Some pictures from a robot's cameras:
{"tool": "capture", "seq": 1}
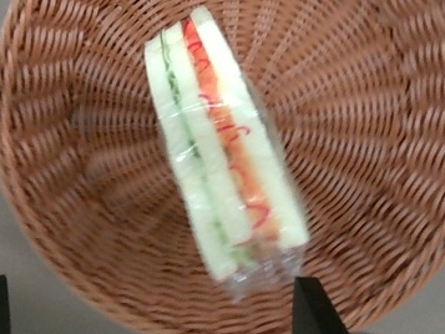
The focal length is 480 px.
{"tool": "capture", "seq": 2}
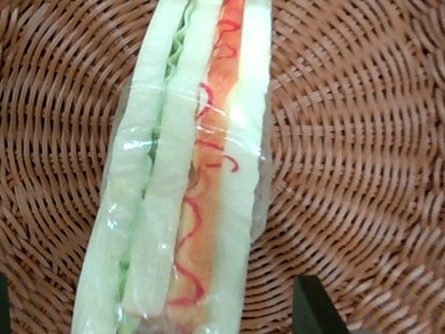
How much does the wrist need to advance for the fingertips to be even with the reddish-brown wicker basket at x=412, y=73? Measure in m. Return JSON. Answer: {"value_m": 0.075}
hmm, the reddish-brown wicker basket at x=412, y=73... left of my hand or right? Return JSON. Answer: {"value": "right"}
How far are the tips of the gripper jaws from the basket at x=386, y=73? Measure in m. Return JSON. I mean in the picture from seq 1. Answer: {"value_m": 0.212}
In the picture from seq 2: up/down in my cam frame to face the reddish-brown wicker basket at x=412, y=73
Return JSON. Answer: {"value": "up"}
